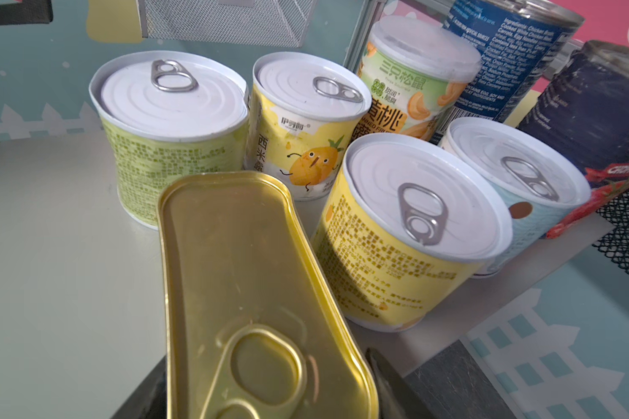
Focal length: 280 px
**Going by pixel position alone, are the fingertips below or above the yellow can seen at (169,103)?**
The fingertips appear below the yellow can seen at (169,103) in the image.

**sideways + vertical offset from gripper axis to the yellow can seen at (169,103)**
Move the gripper 4.8 centimeters to the left and 6.8 centimeters up.

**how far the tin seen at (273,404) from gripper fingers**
I estimate 2.6 centimeters.

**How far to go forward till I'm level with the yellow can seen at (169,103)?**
Still 8.0 centimeters.

